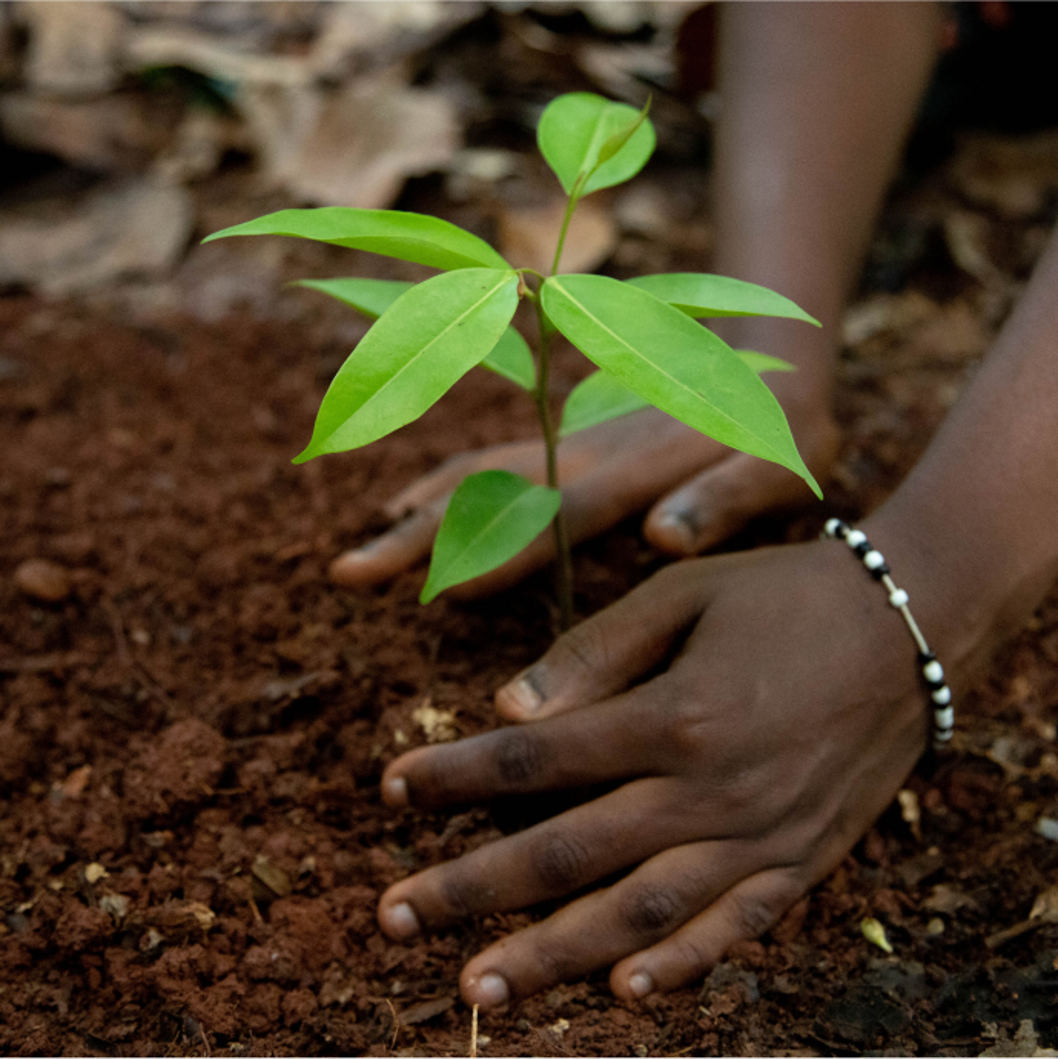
is the seedling located at (x=568, y=304) thinner than 30 centimeters across
(A) Yes (B) No
(A)
Planning a pinch grasp on the plant stem located at (x=548, y=428): how wide is it?
0.4 centimeters
Determine the length of the plant stem located at (x=548, y=428).
(A) 15.3 centimeters (B) 21.8 centimeters
(A)
How much does the green leaf located at (x=378, y=237) measure along its longest side?
(A) 18.2 centimeters (B) 8.4 centimeters
(B)
Between the seedling located at (x=568, y=304) and the green leaf located at (x=378, y=237), what's the distance?
(A) 54.1 centimeters (B) 5.5 centimeters (C) 11.8 centimeters (D) 25.2 centimeters
(B)
